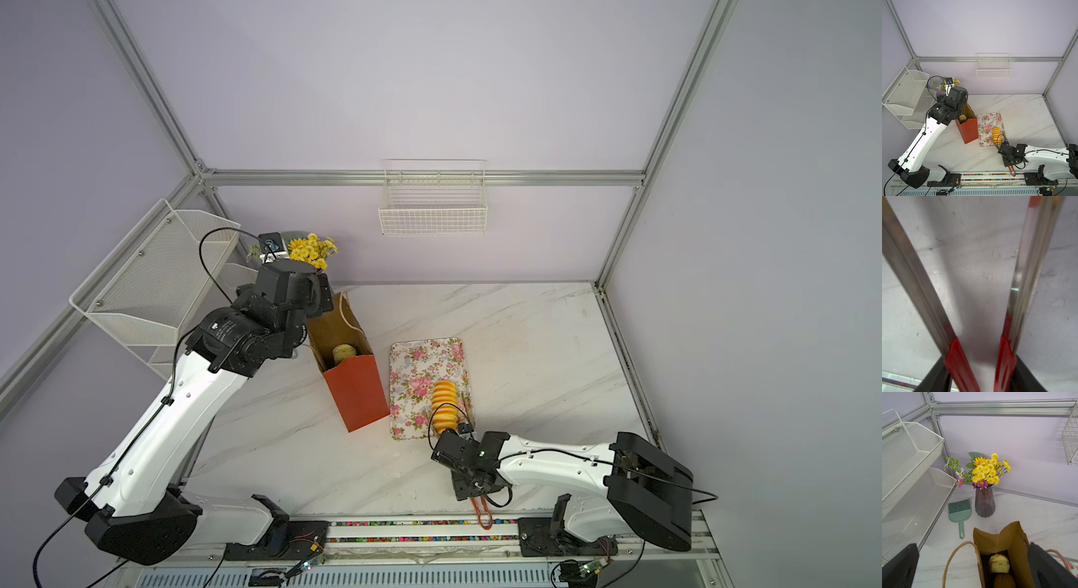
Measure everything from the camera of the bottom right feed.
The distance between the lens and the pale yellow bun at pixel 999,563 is 13.8 inches.
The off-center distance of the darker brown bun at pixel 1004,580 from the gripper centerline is 3.4 inches to the right.
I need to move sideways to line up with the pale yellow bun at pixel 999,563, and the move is 2.8 inches to the right.
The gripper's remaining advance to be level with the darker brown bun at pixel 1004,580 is 4.7 inches.
